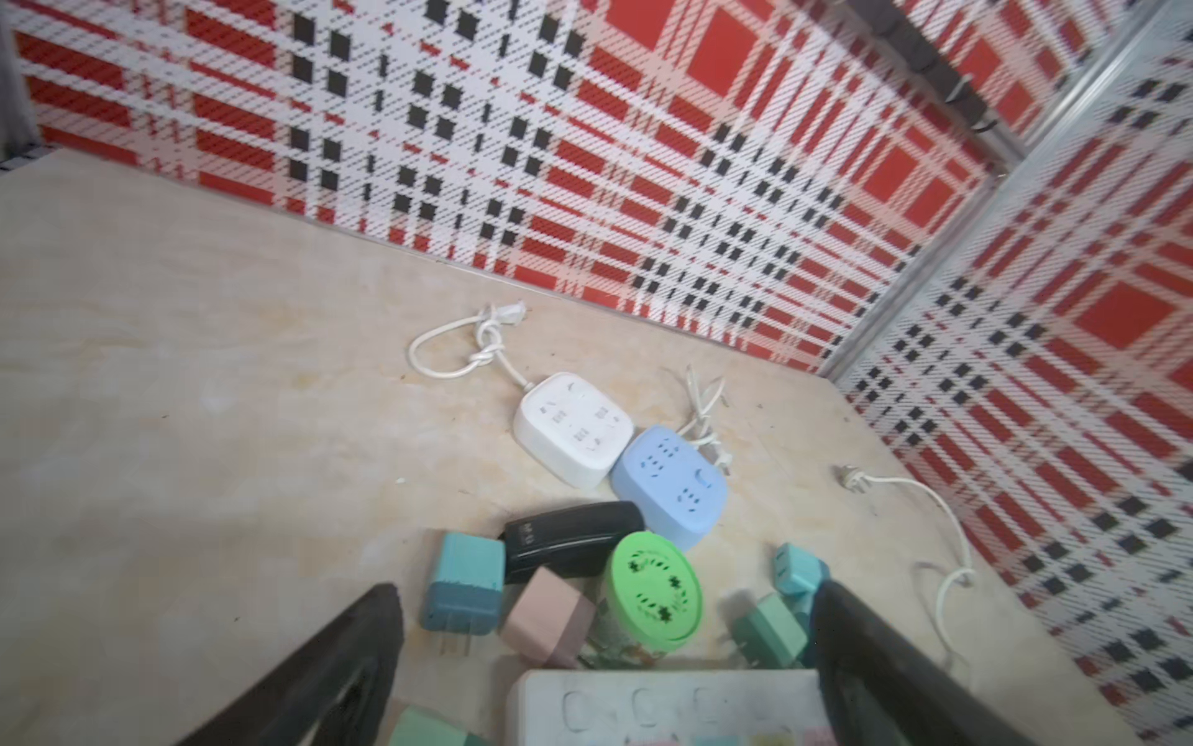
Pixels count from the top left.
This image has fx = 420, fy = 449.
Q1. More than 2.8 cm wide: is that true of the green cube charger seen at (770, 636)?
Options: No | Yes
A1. Yes

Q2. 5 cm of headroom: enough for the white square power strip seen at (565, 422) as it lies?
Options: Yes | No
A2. Yes

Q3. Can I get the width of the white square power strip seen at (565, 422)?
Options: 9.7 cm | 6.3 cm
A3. 9.7 cm

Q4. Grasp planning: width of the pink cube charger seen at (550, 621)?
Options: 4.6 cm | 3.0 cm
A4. 4.6 cm

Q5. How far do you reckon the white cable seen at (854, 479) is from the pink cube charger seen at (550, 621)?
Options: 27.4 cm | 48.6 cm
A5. 48.6 cm

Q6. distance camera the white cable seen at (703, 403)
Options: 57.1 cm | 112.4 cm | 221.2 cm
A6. 57.1 cm

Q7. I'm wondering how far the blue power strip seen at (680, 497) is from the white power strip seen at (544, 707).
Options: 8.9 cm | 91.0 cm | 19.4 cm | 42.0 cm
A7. 19.4 cm

